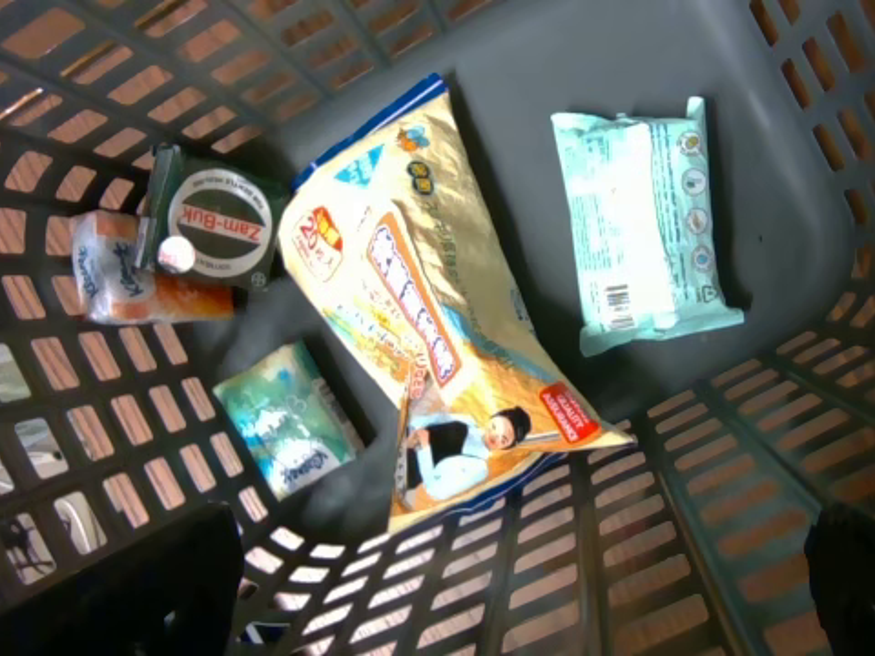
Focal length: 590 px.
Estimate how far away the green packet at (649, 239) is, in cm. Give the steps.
True size: about 11.2 cm
Endpoints: (635, 119), (662, 339)
Size in pixels = sqrt((662 - 635)^2 + (339 - 119)^2) = 222 px
Distance = focal length * true size / size in pixels = 590 * 11.2 / 222 = 29.8 cm
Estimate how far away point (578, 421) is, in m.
0.262
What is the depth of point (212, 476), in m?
0.318
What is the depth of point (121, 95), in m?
0.253
